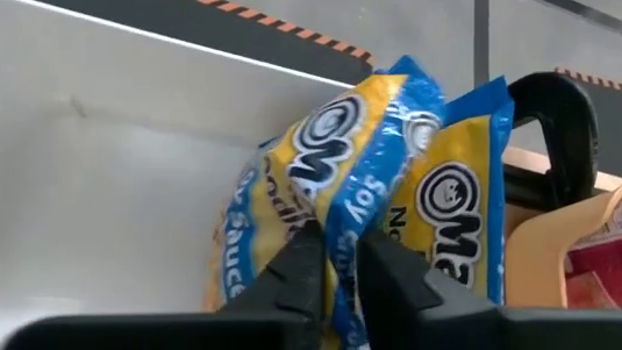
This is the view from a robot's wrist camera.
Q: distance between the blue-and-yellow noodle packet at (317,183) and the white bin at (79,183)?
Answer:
13.9 cm.
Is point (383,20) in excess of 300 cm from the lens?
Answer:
No.
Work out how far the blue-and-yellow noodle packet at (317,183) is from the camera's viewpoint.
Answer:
10.0 cm.
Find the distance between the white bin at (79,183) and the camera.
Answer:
17.9 cm.
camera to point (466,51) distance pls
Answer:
146.4 cm.
